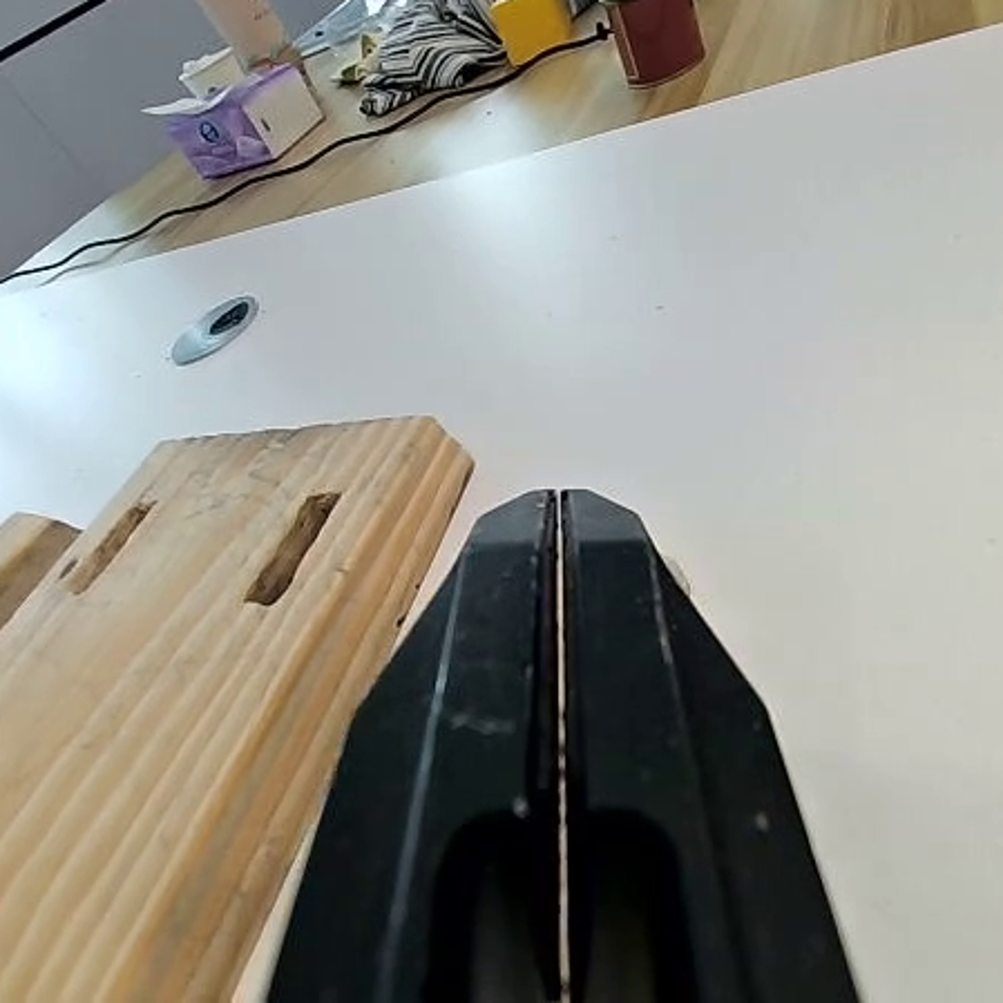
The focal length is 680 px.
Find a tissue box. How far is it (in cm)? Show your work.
Pixel: (237, 130)
Edge pixels: (178, 144), (314, 101)
Size in the image = √((314 − 178)² + (144 − 101)²) = 143 px
Real size ≈ 15.5 cm
Depth = focal length × real size ÷ size in the image = 680 × 15.5 ÷ 143 = 73.7 cm
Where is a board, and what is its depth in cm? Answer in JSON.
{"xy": [83, 829], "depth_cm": 15.5}
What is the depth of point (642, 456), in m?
0.204
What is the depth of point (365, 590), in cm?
18.6
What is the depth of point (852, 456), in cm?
17.4
